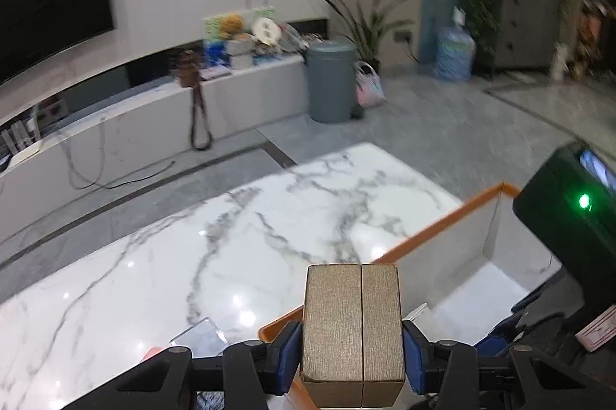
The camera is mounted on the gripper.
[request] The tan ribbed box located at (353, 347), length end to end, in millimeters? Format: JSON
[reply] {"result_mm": 61}
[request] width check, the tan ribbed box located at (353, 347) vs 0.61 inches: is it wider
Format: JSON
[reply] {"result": true}
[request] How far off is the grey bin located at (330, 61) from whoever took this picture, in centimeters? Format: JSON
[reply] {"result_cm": 145.9}
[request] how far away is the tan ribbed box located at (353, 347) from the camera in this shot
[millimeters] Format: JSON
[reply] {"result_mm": 126}
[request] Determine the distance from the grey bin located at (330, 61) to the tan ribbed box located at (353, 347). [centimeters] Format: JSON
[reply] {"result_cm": 161.4}
